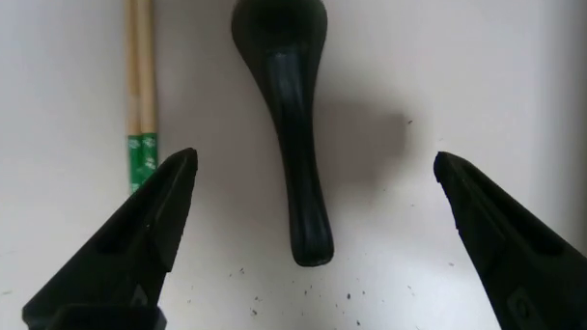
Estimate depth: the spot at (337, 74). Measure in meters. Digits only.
0.166

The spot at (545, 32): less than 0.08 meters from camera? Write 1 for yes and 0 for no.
0

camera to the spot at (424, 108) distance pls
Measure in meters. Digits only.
0.167

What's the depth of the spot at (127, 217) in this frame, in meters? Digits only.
0.086

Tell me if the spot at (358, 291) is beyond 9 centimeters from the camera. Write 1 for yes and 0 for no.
1

